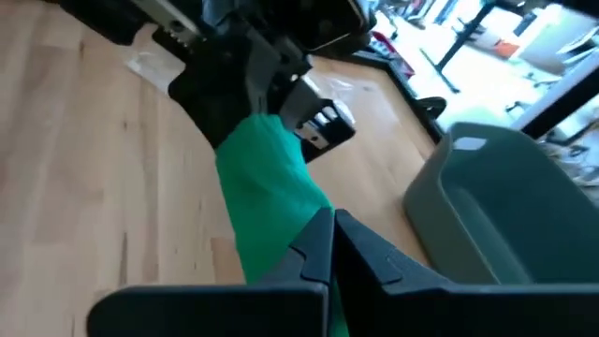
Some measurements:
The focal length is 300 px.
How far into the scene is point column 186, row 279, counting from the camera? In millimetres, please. roughly 250mm
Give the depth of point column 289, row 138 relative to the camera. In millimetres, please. roughly 148mm
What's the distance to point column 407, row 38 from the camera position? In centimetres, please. roughly 324.7cm
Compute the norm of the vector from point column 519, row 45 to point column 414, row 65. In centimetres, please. roughly 173.0cm
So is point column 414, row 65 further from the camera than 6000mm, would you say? nope
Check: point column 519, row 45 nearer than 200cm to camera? nope
